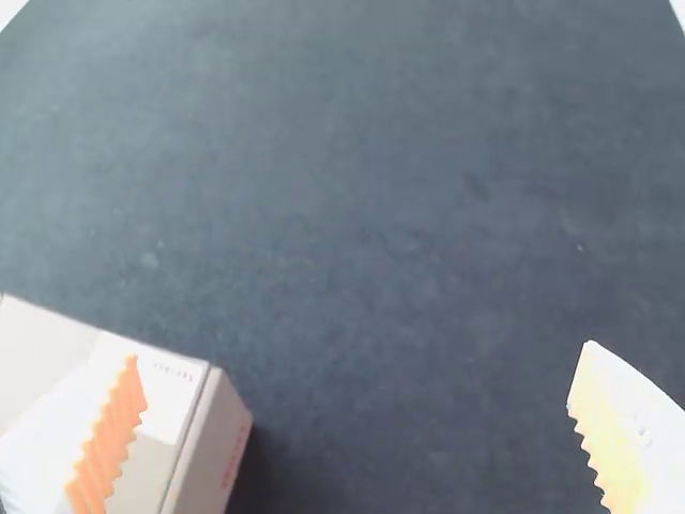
Depth check: is point x=282, y=422 in front of the white label at x=176, y=378 from the camera's point of view?
=> No
What's the depth of point x=330, y=206 in this frame?
=> Its depth is about 46.6 cm.
Point x=151, y=470 or point x=482, y=424, which one's closer?
=> That's point x=151, y=470.
Which has more distance from the camera: point x=240, y=482 or point x=454, y=155?
=> It would be point x=454, y=155.
What's the distance from my viewpoint to point x=295, y=96?
=> It's roughly 53.6 cm from the lens.
